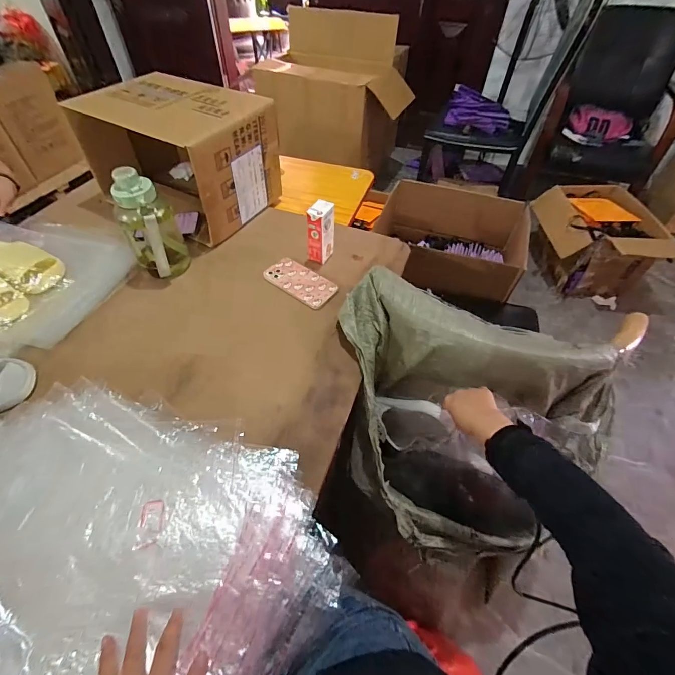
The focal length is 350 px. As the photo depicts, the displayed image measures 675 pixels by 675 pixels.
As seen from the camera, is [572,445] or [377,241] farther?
[377,241]

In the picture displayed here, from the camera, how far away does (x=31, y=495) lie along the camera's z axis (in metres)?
0.419

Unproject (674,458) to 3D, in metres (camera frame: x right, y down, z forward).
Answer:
(1.079, 0.386, 1.151)

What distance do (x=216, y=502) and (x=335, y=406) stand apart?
23.4cm

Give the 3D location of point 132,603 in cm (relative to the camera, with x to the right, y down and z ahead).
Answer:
(-22.1, 28.6, 37.6)

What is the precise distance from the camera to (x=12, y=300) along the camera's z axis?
0.654 m

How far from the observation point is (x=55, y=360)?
0.605 m

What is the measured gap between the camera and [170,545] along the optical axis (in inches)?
15.93

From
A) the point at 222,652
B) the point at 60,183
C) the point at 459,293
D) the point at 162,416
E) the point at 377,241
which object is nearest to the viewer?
the point at 222,652

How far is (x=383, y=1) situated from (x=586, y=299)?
1.883m

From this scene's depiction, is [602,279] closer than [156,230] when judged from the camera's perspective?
No

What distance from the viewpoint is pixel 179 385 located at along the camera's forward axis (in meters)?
0.614

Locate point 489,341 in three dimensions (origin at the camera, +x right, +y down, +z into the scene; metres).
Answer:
(0.244, 0.006, 0.565)

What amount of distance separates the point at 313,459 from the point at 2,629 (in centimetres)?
36.6

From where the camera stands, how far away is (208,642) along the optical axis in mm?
374

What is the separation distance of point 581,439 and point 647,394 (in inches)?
34.36

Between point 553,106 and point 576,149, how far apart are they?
0.230 meters

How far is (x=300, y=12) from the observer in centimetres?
173.8

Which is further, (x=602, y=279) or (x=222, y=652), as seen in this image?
(x=602, y=279)

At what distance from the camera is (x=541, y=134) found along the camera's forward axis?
168.8cm

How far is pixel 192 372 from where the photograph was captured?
0.634m

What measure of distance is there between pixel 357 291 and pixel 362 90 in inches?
51.67

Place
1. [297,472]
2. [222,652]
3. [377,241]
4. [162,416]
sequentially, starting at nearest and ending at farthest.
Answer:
[222,652] < [297,472] < [162,416] < [377,241]
